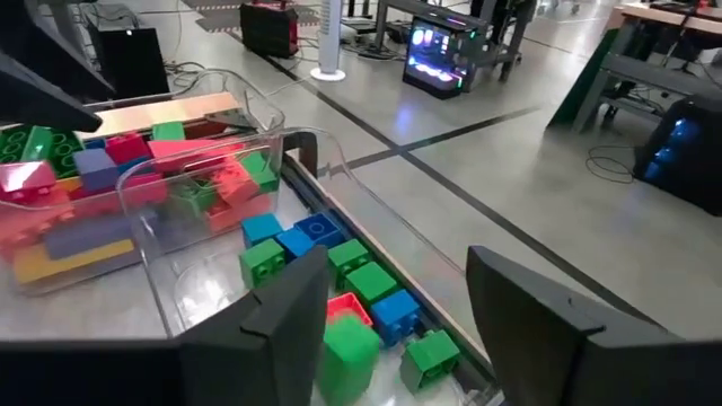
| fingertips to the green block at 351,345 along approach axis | 0.083m |
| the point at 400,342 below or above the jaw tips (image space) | below |
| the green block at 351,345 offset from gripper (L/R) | 0.016m left |
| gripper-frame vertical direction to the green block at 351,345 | down |
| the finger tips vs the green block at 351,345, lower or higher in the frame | higher |
